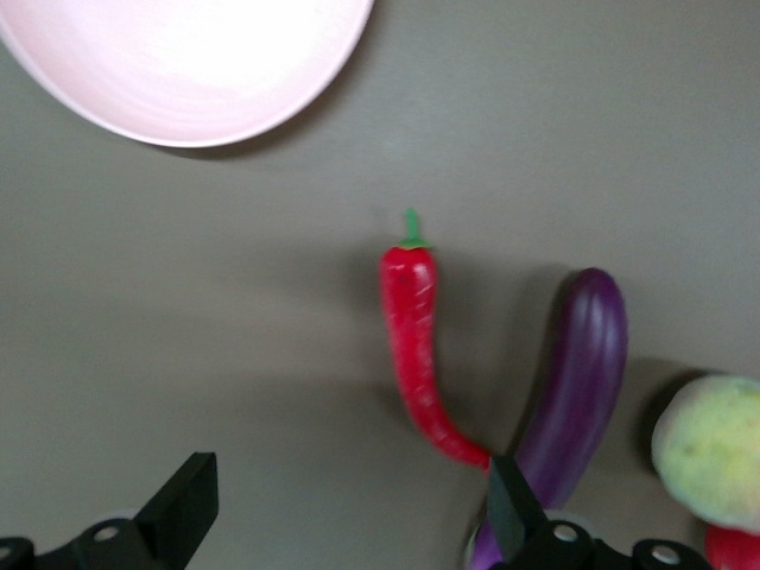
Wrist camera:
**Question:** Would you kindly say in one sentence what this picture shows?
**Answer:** It shows a robot gripper's view of a grey surface with a pink dish, a red chili pepper, a purple eggplant and a round pale object partly out of frame.

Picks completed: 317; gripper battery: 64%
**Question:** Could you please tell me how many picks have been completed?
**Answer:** 317 picks have been completed.

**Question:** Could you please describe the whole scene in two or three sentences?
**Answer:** A plain grey surface holds a pale pink dish at the upper left, a red chili pepper with a green stem near the middle, and a long purple eggplant to its right. At the right edge there is a round, pale yellow-green object with a bit of something red below it. Two black gripper fingers reach in from the bottom of the view.

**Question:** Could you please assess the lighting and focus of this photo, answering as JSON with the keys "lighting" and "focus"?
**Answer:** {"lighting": "uneven, with soft shadows and a bright overexposed area on the dish", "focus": "slightly soft"}

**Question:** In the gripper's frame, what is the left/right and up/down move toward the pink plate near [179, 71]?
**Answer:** left 0.100m / up 0.172m

